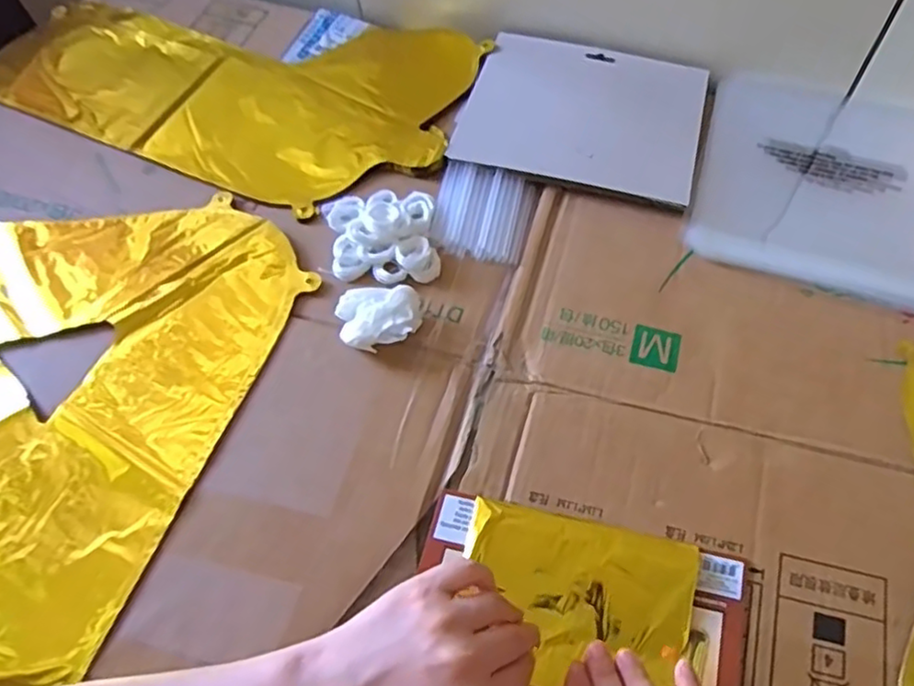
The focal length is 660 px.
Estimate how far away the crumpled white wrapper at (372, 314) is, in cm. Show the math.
Endpoints: (334, 311), (421, 311)
Real size: about 5.9 cm
Apparent size = 421 - 334 = 87 px
Depth = focal length * real size / apparent size = 660 * 5.9 / 87 = 44.8 cm
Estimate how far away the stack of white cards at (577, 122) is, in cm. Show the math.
Endpoints: (467, 96), (699, 145)
Real size: about 19.6 cm
Apparent size = sqrt((699 - 467)^2 + (145 - 96)^2) = 237 px
Depth = focal length * real size / apparent size = 660 * 19.6 / 237 = 54.6 cm
